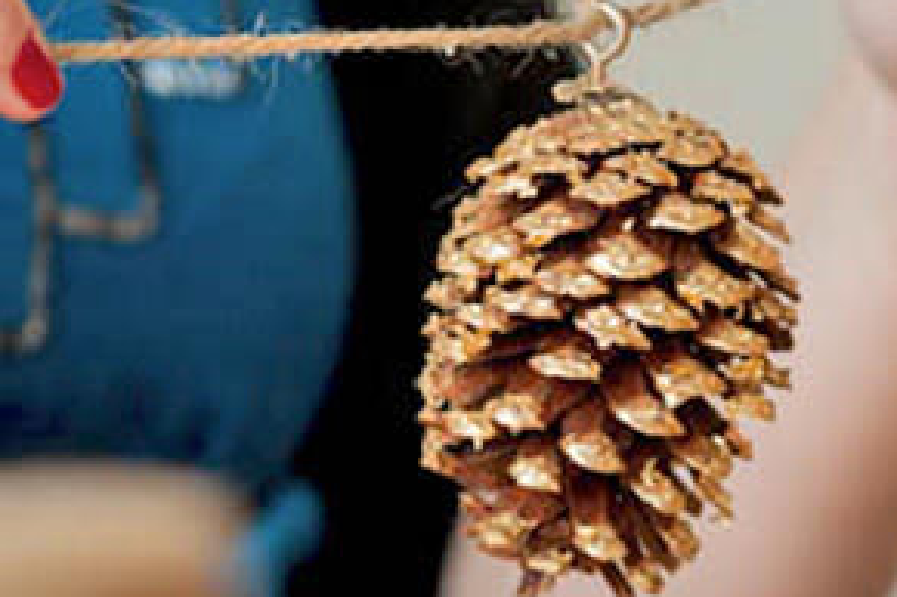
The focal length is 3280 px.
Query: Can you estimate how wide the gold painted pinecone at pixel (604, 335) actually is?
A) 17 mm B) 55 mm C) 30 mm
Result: B
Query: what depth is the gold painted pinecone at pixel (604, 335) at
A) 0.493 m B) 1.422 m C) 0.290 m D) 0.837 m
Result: A
